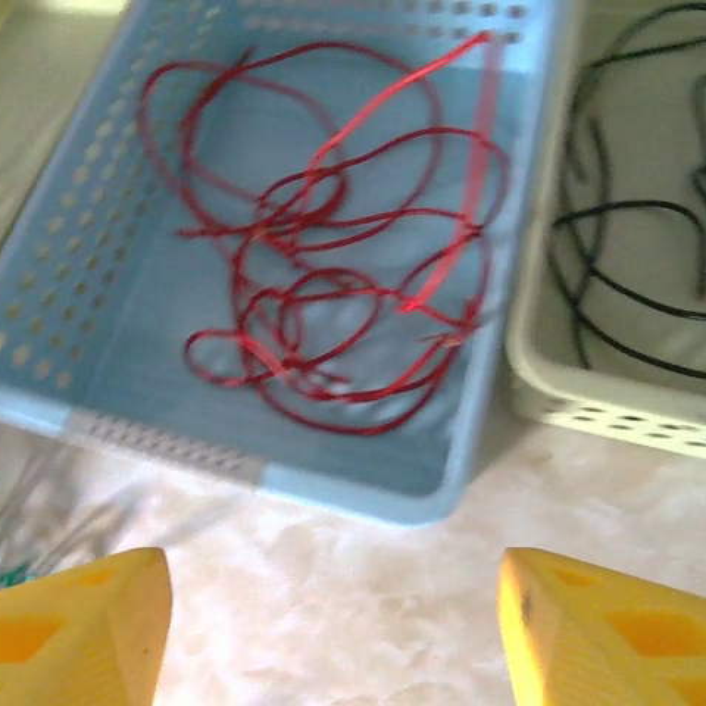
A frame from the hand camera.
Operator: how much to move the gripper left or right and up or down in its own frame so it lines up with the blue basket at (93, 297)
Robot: 12.4 centimetres left, then 2.9 centimetres down.
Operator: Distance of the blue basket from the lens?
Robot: 30.0 centimetres.
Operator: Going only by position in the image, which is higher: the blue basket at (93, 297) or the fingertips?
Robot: The blue basket at (93, 297).
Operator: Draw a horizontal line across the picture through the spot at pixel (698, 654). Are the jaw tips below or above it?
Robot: Above.
